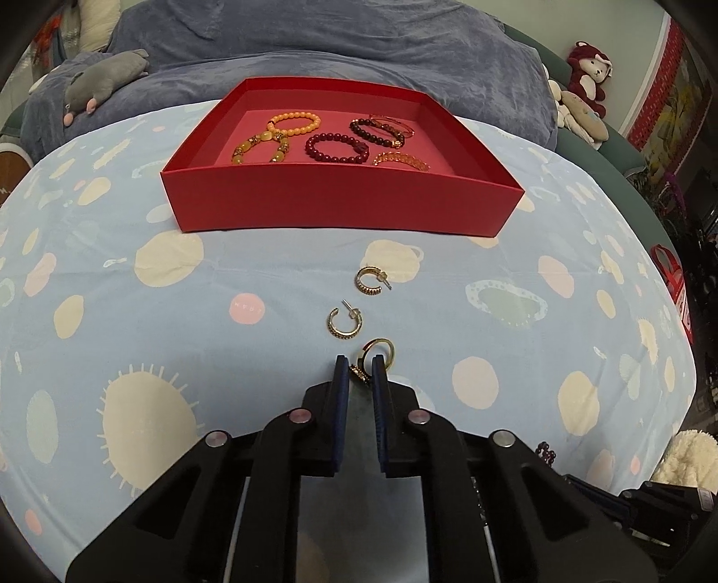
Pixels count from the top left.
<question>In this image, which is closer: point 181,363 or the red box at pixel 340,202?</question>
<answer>point 181,363</answer>
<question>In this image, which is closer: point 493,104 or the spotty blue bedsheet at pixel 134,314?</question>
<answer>the spotty blue bedsheet at pixel 134,314</answer>
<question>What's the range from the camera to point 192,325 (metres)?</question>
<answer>0.125 m</answer>
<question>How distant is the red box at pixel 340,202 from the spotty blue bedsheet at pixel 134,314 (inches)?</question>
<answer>5.6 in</answer>
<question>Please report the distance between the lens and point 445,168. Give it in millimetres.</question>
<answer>259 mm</answer>
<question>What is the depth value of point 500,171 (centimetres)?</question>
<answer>18.7 cm</answer>
